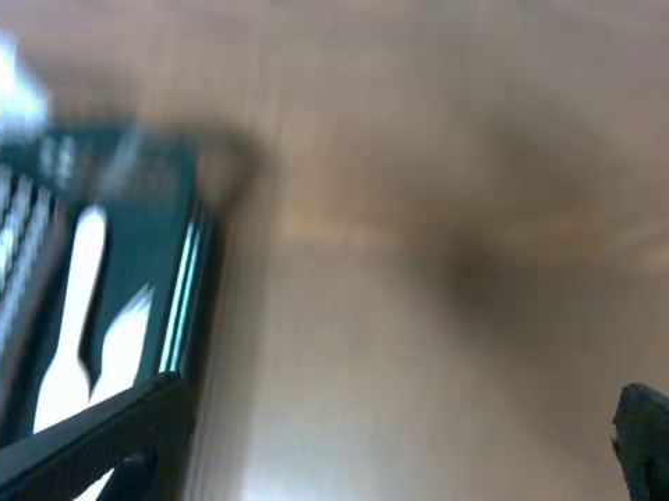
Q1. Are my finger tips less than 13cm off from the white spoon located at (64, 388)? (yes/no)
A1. No.

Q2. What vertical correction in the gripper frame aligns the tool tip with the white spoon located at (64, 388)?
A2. 13.2cm down.

